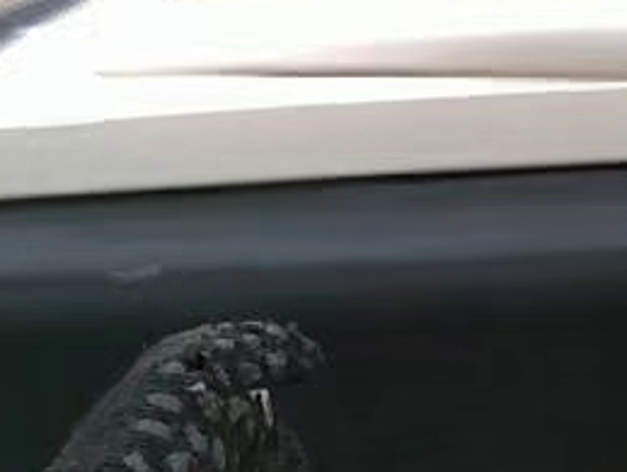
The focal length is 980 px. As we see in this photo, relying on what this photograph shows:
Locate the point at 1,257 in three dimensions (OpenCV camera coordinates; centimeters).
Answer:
(-11.9, 0.9, 40.9)

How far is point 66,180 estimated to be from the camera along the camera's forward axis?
0.457 m

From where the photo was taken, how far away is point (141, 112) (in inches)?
17.59

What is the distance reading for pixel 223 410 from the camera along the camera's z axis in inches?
3.40

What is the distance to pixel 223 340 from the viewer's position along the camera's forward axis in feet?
0.308

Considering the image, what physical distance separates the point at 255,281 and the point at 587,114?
0.525 ft

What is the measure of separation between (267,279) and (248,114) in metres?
0.091

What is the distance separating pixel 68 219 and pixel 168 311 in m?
0.080

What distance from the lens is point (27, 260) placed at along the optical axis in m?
0.406

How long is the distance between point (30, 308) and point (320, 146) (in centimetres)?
13.4

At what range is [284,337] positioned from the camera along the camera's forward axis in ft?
0.336

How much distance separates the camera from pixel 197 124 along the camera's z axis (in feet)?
1.440

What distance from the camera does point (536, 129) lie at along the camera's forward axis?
1.374 feet

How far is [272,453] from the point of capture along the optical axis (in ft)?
0.313

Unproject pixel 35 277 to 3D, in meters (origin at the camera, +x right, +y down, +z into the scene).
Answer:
(-0.103, 0.016, 0.395)

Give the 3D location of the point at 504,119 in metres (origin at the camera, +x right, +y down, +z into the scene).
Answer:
(0.083, -0.050, 0.419)

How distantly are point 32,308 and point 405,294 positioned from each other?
140 mm

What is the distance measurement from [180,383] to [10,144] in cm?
38.8
